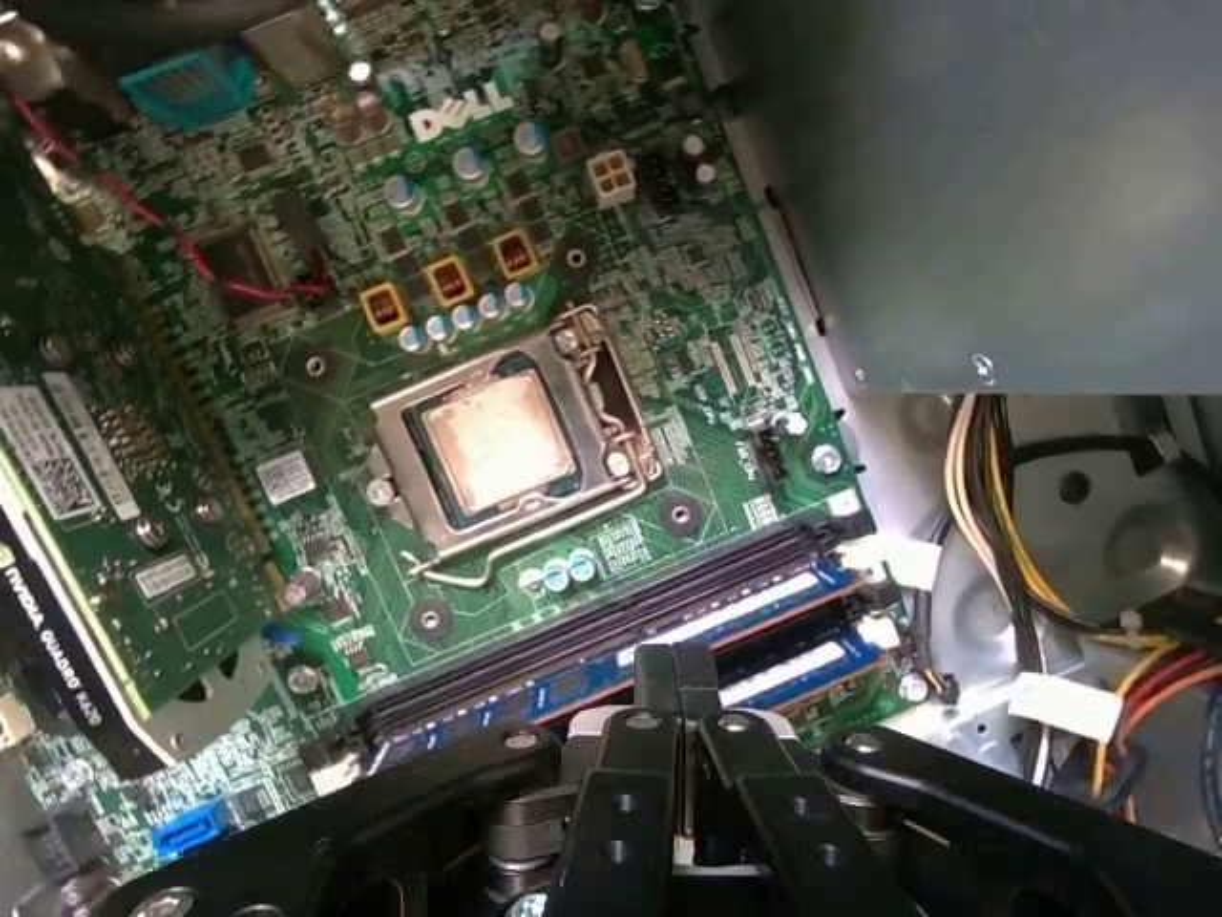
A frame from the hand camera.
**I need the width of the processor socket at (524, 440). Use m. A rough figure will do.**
Probably around 0.07 meters.

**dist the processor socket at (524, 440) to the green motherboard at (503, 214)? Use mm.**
They're about 60 millimeters apart.

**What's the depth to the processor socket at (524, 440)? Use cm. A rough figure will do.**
Maybe 20 centimeters.

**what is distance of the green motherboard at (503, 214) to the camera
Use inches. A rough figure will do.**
The green motherboard at (503, 214) sits about 8 inches away.

